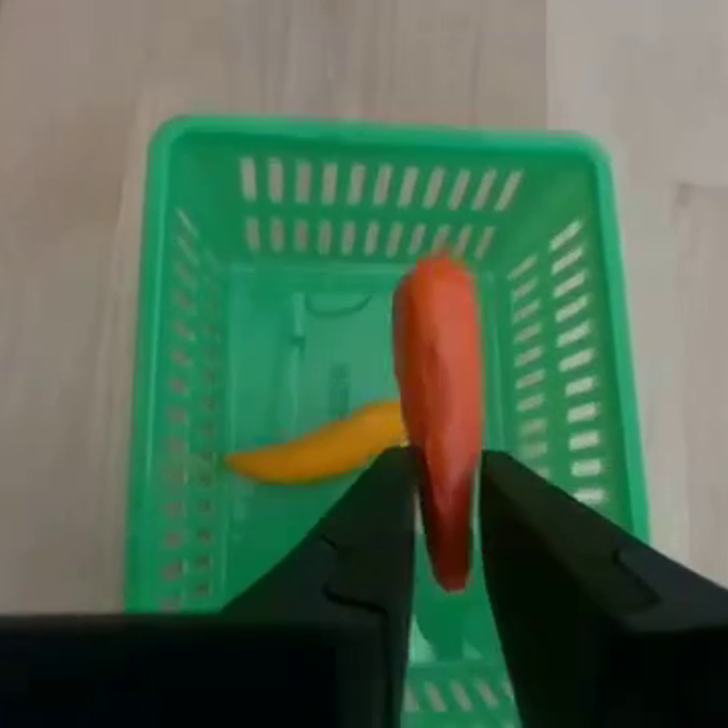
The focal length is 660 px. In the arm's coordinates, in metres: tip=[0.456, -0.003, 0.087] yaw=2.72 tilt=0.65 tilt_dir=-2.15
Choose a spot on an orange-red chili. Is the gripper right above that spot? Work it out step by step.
Orange-red chili: pixel (439, 433)
Where the gripper would land: (452, 480)
Gap right in the picture ≈ -0.003 m
Gap up in the picture ≈ 0.006 m
Picture right, in the arm's axes = (cos(yaw), sin(yaw)) = (cos(2.72), sin(2.72)) = (-0.912, 0.409)
Picture up, in the arm's axes = (-sin(yaw), cos(yaw)) = (-0.409, -0.912)
Move = gap right × picture right + gap up × picture up = -0.003 × (-0.912, 0.409) + 0.006 × (-0.409, -0.912) = (0.000, -0.007) m
Target = tip + move = (0.456, -0.003) + (0.000, -0.007) = (0.456, -0.010) m
Distance to move = √(0.000² + (-0.007)²) = 0.007 m
Lined up (within 0.02 m)? 0.007 < 0.02, so yes
